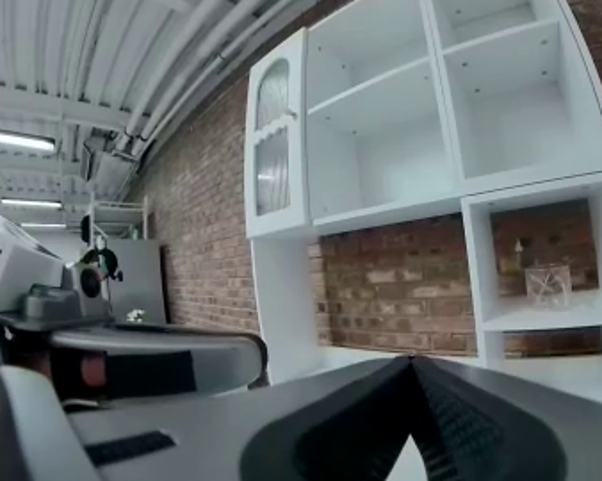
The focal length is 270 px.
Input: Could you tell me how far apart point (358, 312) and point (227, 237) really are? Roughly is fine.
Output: About 1077mm
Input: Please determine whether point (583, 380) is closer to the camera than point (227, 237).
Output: Yes
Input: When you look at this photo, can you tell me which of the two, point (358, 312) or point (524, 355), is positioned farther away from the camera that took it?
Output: Point (358, 312)
